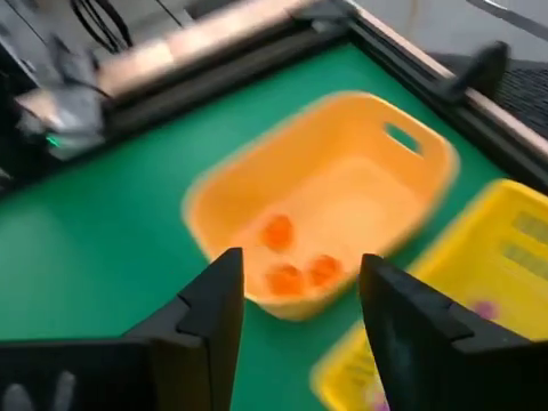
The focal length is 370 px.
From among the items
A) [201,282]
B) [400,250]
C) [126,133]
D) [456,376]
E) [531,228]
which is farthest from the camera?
[126,133]

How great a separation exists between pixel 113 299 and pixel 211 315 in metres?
0.245

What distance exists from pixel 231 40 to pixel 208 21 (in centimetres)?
9.5

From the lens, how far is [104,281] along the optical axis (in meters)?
0.293

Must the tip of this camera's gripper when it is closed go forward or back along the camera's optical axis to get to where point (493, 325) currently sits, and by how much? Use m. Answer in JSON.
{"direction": "back", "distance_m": 0.044}

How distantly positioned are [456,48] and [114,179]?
172.9 centimetres

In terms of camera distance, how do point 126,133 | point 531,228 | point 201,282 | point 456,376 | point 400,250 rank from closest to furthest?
point 456,376
point 201,282
point 531,228
point 400,250
point 126,133

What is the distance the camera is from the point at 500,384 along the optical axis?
5.1cm

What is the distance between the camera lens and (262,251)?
27.2 centimetres

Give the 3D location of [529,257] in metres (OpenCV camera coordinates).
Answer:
(0.152, 0.031, 0.222)

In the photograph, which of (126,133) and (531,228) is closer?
(531,228)

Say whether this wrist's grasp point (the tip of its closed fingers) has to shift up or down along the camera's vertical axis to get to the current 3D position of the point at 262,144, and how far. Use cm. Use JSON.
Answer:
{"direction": "up", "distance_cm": 6.1}

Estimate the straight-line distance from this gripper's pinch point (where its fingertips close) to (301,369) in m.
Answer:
0.142

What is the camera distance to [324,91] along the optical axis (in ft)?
1.196

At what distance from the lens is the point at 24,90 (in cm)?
35.3

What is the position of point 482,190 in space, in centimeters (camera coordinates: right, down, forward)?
(15.1, -1.1, 27.1)

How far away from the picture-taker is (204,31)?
1.524 ft

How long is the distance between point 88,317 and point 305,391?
0.171 meters

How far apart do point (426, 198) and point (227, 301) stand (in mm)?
201

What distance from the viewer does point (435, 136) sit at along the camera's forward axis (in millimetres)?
230

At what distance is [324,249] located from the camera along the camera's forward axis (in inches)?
10.45

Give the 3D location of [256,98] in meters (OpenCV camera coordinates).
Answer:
(-0.018, -0.110, 0.380)

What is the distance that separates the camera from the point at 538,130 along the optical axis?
0.628 m

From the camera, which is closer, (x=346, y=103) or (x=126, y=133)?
(x=346, y=103)

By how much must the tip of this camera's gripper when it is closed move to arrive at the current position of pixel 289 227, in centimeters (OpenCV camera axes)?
(0.3, -0.2, 16.5)

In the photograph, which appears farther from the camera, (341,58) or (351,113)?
(341,58)
